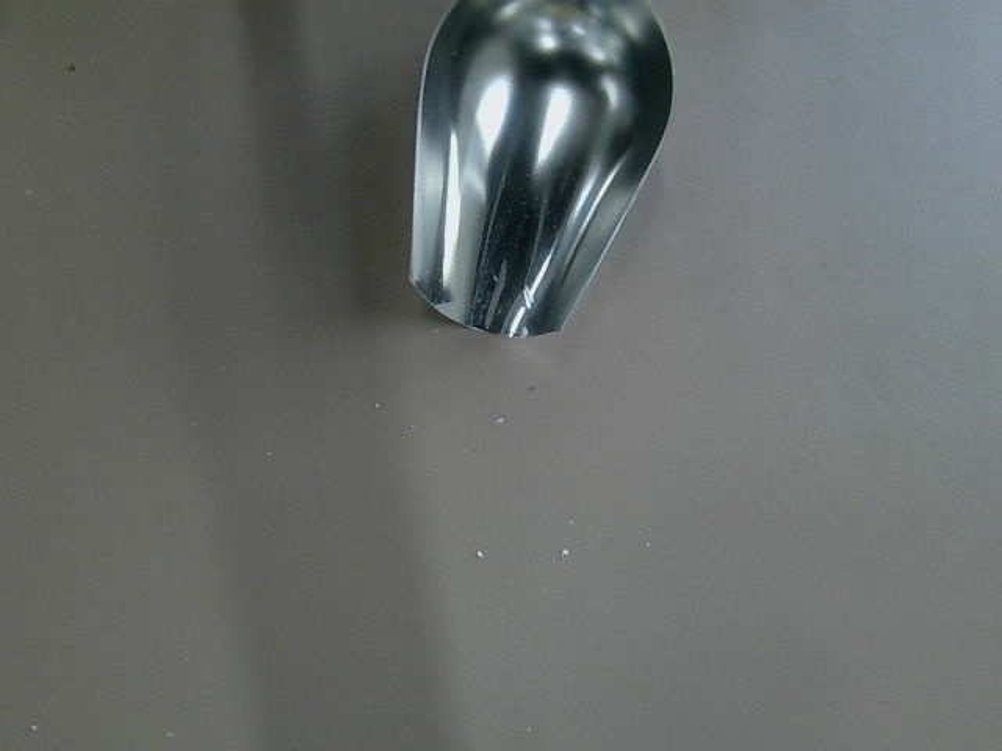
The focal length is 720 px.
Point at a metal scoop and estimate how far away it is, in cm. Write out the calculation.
Position in the image: (548, 93)
Opposite edges: (417, 160), (645, 171)
Span in the image = √((645 − 417)² + (171 − 160)²) = 228 px
Actual span ≈ 9.1 cm
Depth = focal length × actual span ÷ span in the image = 720 × 9.1 ÷ 228 = 28.7 cm
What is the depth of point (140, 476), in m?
0.334
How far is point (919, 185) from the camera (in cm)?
31.9
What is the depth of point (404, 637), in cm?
34.0
